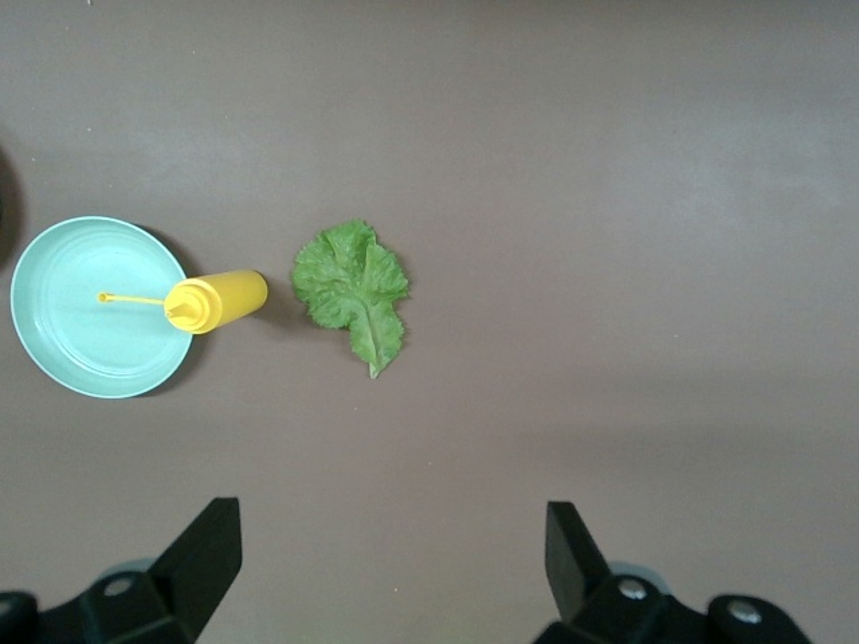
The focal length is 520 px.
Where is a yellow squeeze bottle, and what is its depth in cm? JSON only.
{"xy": [201, 305], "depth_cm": 42.7}
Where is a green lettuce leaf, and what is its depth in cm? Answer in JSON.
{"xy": [350, 281], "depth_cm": 56.0}
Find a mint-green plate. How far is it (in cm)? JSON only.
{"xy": [114, 349], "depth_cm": 58.3}
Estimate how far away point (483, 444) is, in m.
0.600
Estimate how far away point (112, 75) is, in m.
0.540
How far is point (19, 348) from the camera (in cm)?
59.0
